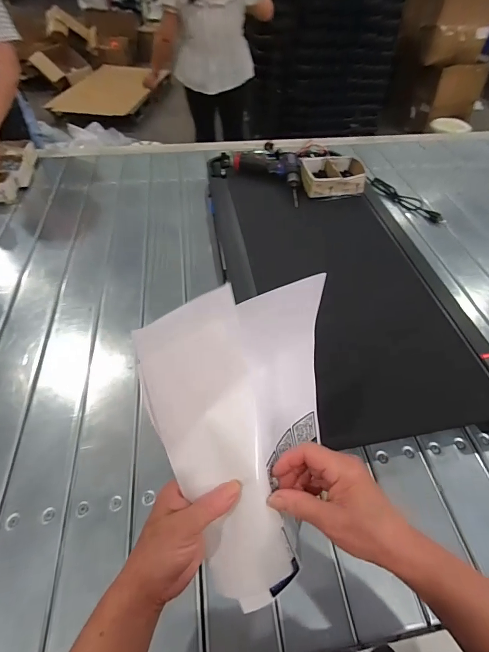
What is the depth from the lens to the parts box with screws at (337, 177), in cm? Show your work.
Edge pixels: (301, 179), (366, 175)
True size parallel to the image plane ≈ 19.5 cm
Apparent size = sqrt((366 - 301)^2 + (179 - 175)^2) = 65 px
Focal length ≈ 360 px
Depth = focal length * true size / apparent size = 360 * 19.5 / 65 = 108.0 cm
